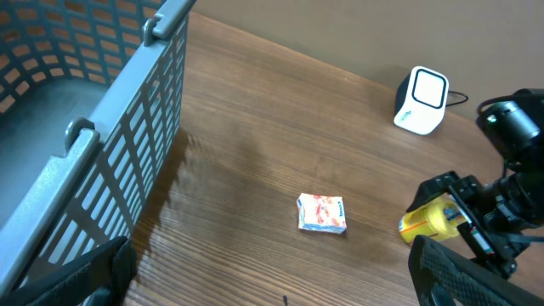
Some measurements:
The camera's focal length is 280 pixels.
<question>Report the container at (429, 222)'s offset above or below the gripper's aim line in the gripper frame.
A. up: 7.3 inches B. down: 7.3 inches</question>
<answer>B. down: 7.3 inches</answer>
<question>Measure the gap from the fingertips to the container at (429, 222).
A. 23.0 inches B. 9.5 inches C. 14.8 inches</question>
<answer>C. 14.8 inches</answer>
